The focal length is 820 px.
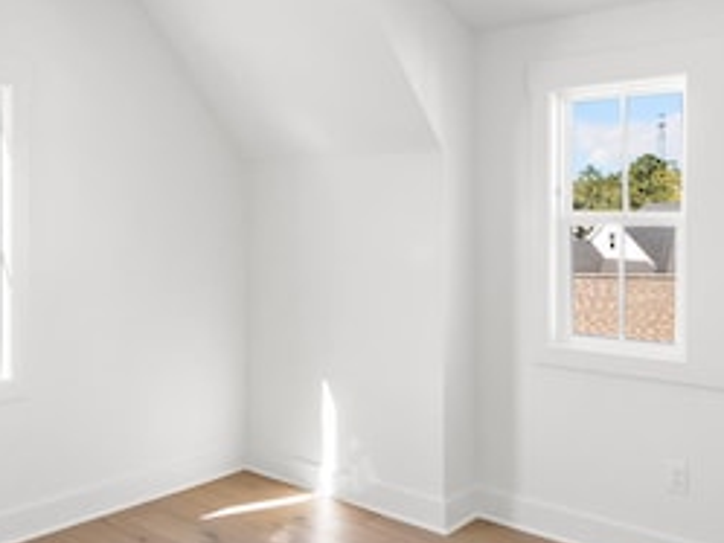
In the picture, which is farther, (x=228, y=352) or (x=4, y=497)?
(x=228, y=352)

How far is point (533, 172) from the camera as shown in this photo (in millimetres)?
3789

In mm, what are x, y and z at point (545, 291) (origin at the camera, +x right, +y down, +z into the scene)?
(792, 66, 3810)

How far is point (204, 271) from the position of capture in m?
4.31

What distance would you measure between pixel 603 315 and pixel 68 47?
2697mm

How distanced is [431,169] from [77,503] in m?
2.22

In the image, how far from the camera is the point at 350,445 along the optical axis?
4.17 meters

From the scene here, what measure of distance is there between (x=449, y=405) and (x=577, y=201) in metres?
1.09

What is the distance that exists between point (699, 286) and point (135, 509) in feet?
8.78

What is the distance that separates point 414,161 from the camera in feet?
12.5

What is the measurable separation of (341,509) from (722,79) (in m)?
2.53

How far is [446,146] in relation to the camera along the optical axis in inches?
147

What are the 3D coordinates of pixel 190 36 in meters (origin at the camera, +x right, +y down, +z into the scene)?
(-0.86, -1.18, 3.87)

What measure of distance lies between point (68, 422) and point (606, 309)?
8.08ft

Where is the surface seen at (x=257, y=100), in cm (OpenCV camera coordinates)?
(-54, -88, 402)

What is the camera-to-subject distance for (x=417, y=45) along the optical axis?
11.5ft

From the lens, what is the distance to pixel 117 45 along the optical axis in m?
3.76

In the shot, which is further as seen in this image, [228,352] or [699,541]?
[228,352]

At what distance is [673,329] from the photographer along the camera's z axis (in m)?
3.63

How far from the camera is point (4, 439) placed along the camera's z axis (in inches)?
136

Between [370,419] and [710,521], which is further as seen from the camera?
[370,419]
